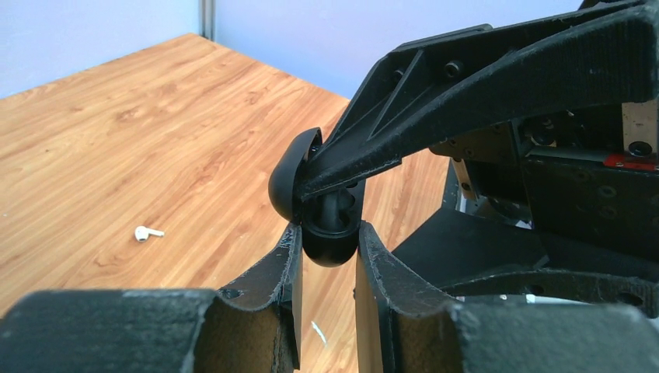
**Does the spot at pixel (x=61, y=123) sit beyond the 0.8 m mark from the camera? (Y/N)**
N

